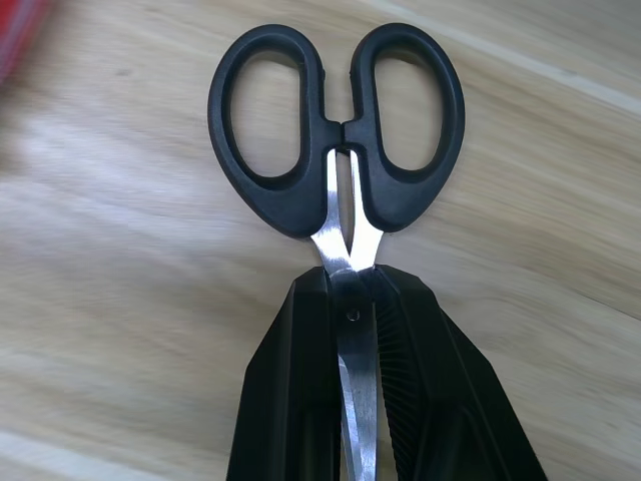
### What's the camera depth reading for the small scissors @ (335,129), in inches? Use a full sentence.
The depth of the small scissors @ (335,129) is 4.2 inches.

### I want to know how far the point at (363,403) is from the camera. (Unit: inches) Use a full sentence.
The point at (363,403) appears at a camera distance of 3.8 inches.

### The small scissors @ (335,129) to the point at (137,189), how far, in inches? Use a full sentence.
The distance of the small scissors @ (335,129) from the point at (137,189) is about 2.2 inches.

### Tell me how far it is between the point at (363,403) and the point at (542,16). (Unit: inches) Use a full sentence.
The point at (363,403) and the point at (542,16) are 4.9 inches apart.

